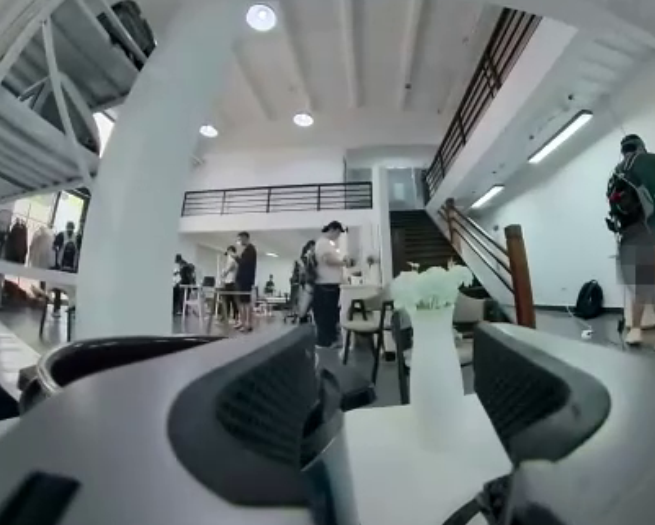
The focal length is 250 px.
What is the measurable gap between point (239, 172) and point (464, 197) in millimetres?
6419

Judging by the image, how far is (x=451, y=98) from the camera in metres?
5.712

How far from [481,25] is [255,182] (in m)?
7.212

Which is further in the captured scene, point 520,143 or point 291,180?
point 291,180

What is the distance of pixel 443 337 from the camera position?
14.72 inches

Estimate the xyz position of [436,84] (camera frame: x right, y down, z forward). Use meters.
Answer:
(2.887, -4.970, 5.266)

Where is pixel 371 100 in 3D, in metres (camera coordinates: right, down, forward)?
(1.139, -4.841, 6.331)

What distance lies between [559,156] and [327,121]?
6431 millimetres

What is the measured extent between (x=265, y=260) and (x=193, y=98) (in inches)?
259.12

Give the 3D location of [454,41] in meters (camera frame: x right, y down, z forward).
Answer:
(2.744, -5.131, 3.770)

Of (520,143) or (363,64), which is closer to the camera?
(520,143)

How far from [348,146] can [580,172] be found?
5.998 meters

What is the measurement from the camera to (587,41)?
2.336 ft

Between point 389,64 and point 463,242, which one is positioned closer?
point 463,242

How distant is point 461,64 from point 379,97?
2.581 metres

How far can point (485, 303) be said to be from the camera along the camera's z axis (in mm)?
1126

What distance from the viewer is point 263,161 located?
721.3cm

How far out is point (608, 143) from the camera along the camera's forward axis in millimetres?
1491

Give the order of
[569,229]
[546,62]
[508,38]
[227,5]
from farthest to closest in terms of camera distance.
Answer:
[569,229]
[508,38]
[546,62]
[227,5]

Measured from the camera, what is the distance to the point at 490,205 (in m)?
4.692

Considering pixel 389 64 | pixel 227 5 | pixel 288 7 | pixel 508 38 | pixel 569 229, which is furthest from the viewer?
pixel 389 64

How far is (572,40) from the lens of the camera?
762 millimetres

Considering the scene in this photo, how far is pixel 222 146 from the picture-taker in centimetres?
741.7
